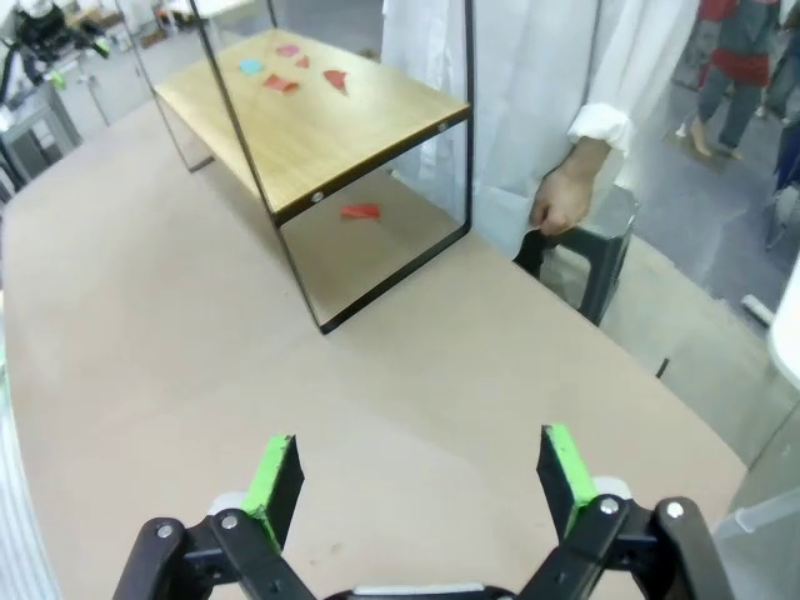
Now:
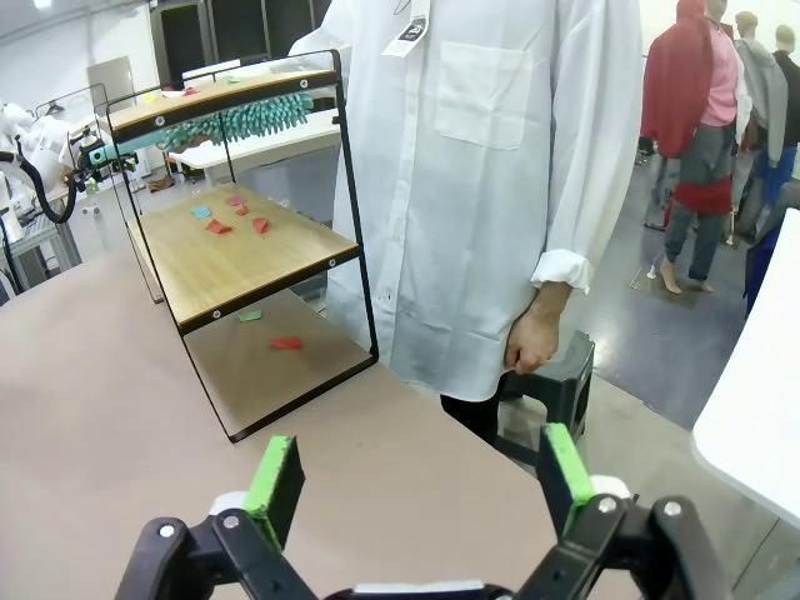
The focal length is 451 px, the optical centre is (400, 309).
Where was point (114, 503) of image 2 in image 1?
[195, 422]
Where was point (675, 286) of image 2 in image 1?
[705, 148]
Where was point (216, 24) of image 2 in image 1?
out of view
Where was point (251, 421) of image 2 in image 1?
[341, 308]
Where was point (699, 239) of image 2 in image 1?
[733, 106]
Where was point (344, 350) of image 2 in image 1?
[432, 219]
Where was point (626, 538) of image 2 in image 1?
on the gripper
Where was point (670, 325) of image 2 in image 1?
[700, 188]
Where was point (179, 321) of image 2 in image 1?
[274, 210]
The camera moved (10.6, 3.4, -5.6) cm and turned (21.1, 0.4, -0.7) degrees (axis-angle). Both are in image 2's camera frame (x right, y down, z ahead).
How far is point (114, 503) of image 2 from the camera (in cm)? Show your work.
Same point in image 1: (195, 422)
Lens distortion: too large to triangulate
Depth ~ 38.9 cm
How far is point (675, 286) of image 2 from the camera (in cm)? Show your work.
Same point in image 1: (705, 148)
Lens distortion: too large to triangulate
Depth ~ 205.3 cm
